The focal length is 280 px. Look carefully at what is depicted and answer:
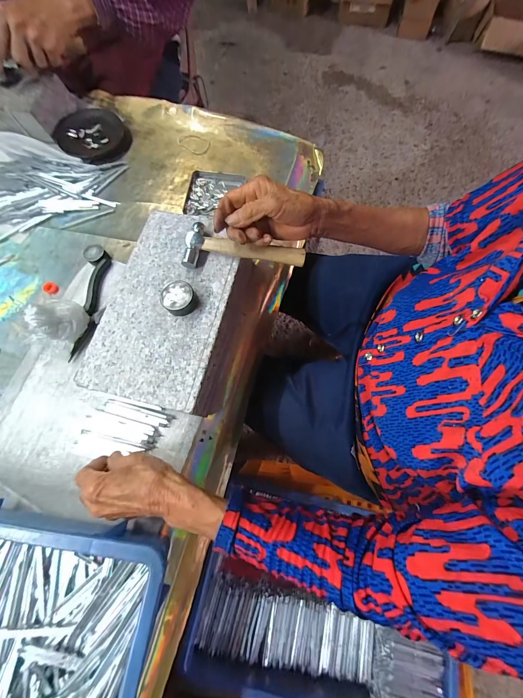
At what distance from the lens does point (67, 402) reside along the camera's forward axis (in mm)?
412

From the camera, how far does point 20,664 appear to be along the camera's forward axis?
32.8 cm

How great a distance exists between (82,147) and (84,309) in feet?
1.157

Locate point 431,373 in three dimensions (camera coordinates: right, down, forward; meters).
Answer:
(0.159, 0.020, 0.252)

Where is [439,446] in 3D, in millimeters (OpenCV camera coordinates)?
(151, 79, 237)

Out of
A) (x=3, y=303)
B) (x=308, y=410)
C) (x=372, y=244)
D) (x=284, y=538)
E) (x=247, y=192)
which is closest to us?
(x=284, y=538)

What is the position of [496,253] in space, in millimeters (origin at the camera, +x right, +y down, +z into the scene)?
(229, -95, 247)

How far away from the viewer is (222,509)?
288mm

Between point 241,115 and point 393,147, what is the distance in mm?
777

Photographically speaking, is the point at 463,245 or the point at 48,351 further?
the point at 48,351

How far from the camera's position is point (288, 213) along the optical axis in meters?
0.288

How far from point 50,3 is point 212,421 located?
72.9 centimetres

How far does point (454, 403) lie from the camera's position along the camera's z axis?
23.0cm

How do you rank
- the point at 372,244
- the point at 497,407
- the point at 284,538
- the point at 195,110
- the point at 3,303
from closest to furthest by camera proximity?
the point at 497,407 → the point at 284,538 → the point at 372,244 → the point at 3,303 → the point at 195,110

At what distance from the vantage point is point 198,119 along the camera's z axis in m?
0.508

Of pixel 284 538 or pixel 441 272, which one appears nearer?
pixel 284 538

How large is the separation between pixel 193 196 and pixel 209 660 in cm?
77.4

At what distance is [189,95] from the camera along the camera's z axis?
2.613ft

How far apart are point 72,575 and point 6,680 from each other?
90mm

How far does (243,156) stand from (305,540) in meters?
0.575

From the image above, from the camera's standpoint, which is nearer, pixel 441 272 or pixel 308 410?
pixel 441 272

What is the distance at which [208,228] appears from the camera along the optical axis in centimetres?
37.5

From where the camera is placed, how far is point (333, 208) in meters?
0.302
